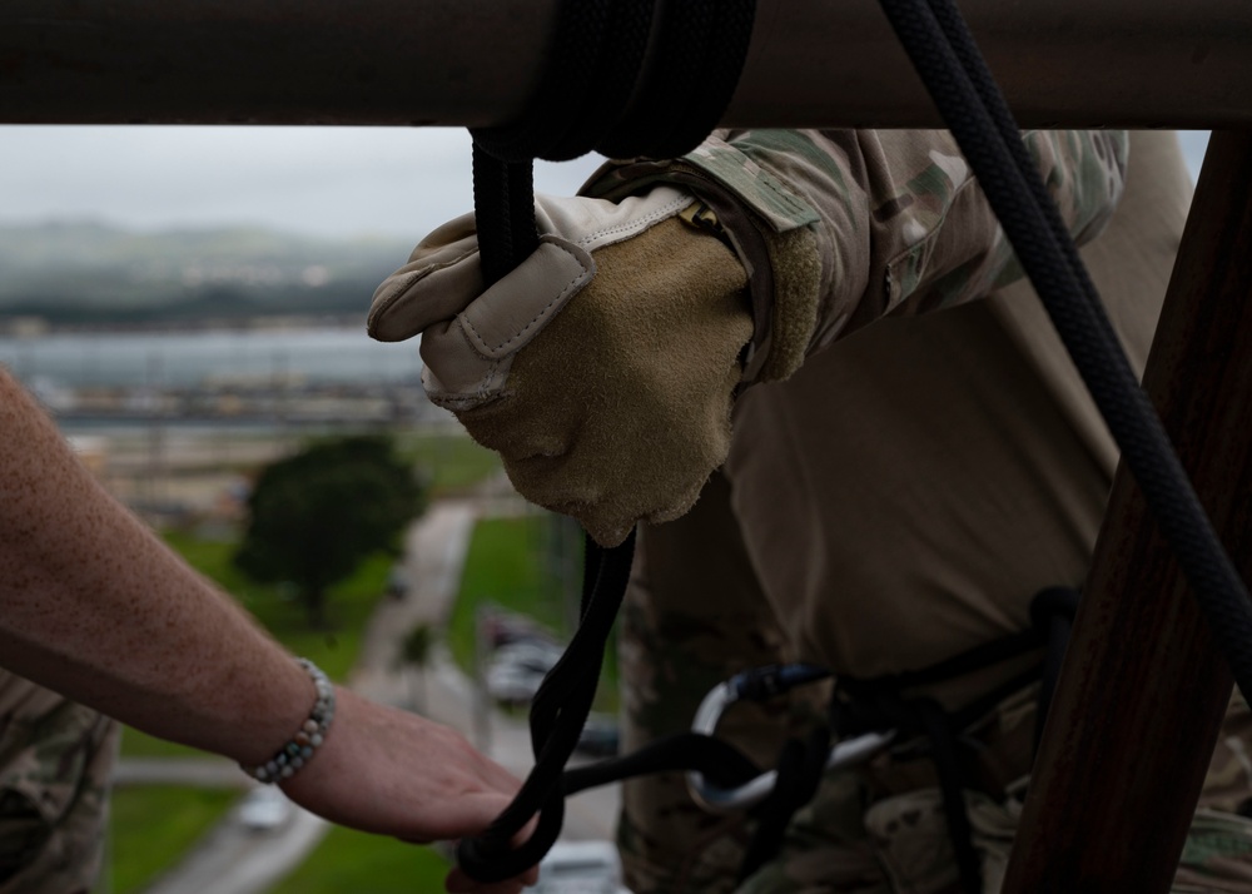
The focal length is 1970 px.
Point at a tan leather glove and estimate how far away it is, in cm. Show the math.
Location: (586, 352)
Edge pixels: (402, 269), (729, 423)
Apparent size = √((729 − 402)² + (423 − 269)²) = 361 px
Real size ≈ 12.6 cm
Depth = focal length × real size / apparent size = 1970 × 12.6 / 361 = 68.8 cm
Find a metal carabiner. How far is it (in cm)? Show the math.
Location: (759, 693)
Edge pixels: (686, 775), (894, 730)
Apparent size = √((894 − 686)² + (775 − 730)²) = 213 px
Real size ≈ 12.2 cm
Depth = focal length × real size / apparent size = 1970 × 12.2 / 213 = 112.8 cm
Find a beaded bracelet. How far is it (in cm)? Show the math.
Location: (302, 735)
Edge pixels: (273, 781), (329, 681)
Apparent size = √((329 − 273)² + (781 − 681)²) = 115 px
Real size ≈ 5.9 cm
Depth = focal length × real size / apparent size = 1970 × 5.9 / 115 = 101.1 cm
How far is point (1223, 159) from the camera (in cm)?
73.8
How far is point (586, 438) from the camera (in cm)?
69.9
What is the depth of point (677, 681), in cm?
128.1
